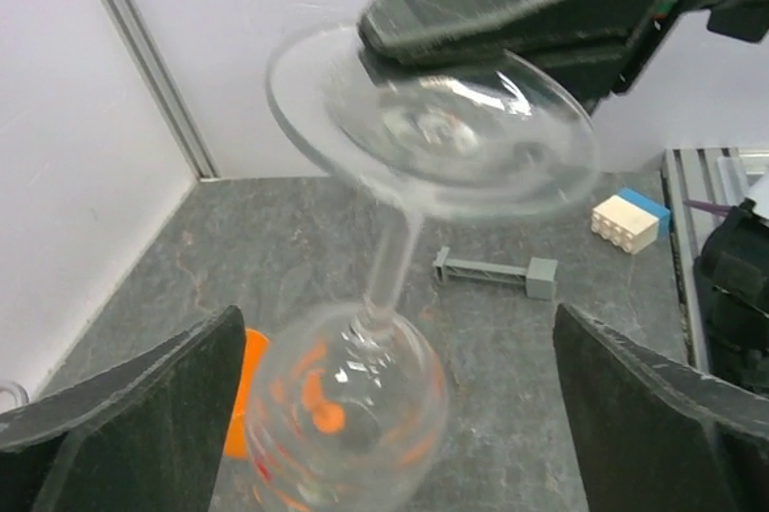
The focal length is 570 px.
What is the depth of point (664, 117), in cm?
73.5
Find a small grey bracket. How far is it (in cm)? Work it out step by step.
Pixel: (533, 278)
Edge pixels: (433, 267), (554, 280)
Size in pixels = sqrt((554 - 433)**2 + (280 - 267)**2) = 122 px
True size ~ 13.5 cm
Depth = focal length * true size / size in pixels = 570 * 13.5 / 122 = 63.1 cm
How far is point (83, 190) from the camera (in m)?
0.739
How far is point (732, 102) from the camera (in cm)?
70.1
